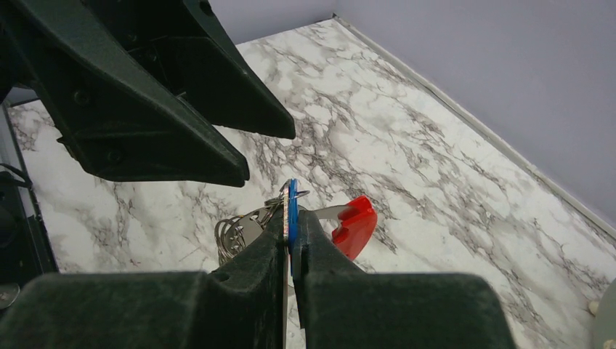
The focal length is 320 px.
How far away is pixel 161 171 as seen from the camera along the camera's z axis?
5.79 inches

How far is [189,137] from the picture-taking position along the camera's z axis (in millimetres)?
129

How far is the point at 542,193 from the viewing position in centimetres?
55.3

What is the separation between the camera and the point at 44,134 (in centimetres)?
49.2

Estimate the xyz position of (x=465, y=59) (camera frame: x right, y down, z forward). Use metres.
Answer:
(0.310, -0.234, 0.623)

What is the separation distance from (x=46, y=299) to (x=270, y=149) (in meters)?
0.505

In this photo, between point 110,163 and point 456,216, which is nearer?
point 110,163

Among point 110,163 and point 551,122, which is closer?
point 110,163

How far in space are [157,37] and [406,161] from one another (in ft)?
1.524

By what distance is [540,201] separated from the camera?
1.778 ft

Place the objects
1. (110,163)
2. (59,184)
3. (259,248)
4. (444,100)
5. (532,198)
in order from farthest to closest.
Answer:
(444,100)
(532,198)
(59,184)
(110,163)
(259,248)

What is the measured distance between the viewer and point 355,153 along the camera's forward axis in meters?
0.553

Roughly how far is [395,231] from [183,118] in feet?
1.323

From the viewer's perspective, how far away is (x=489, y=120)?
2.099 ft

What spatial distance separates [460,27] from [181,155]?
646 mm

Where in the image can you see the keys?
(291,203)

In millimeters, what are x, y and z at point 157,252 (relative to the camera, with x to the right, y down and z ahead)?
(-199, 99, 409)

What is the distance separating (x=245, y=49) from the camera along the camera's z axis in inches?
27.13
